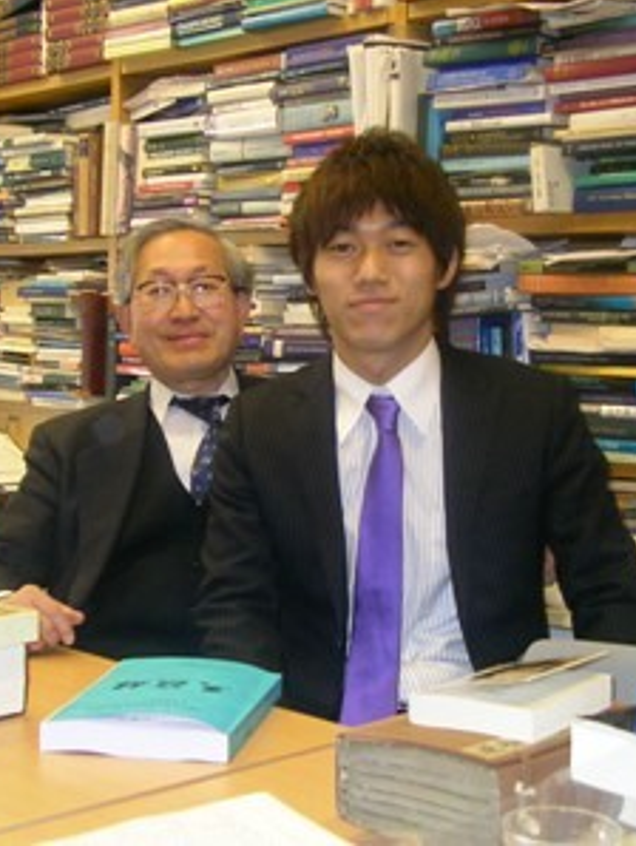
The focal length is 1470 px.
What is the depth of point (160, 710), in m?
1.51
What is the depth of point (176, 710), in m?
1.51
